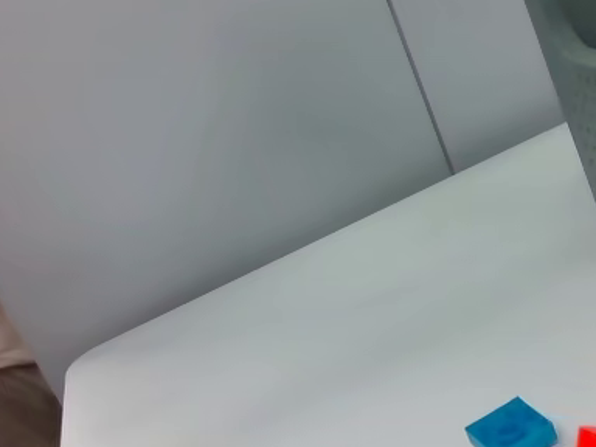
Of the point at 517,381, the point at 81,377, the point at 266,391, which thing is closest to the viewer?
the point at 517,381

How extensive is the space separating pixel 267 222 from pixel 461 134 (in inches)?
7.65

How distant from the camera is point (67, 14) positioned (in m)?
0.74

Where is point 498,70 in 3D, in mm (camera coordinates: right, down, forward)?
(182, -138, 838)

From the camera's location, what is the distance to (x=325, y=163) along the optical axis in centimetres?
82.5

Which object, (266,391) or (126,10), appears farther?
(126,10)

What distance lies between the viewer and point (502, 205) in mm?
715

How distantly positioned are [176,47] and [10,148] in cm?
15.3

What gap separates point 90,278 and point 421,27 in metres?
0.35

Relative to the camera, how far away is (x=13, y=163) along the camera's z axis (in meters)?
0.77

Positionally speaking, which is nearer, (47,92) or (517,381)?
(517,381)

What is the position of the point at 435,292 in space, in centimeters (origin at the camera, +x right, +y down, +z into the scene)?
(9.3, 4.7, 63.1)

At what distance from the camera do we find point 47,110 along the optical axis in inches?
29.99

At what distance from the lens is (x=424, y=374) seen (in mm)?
545

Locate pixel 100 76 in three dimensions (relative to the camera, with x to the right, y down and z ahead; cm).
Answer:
(-15.8, -11.8, 76.3)

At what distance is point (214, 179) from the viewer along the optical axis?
806mm

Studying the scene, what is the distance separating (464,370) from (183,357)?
249 millimetres

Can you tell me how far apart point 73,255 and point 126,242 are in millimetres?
43

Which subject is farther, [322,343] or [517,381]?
[322,343]

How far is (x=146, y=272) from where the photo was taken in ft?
2.67

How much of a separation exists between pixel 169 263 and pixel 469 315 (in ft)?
1.04

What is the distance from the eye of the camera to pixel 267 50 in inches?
30.99

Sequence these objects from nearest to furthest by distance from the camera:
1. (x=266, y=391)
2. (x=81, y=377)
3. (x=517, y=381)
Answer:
(x=517, y=381), (x=266, y=391), (x=81, y=377)
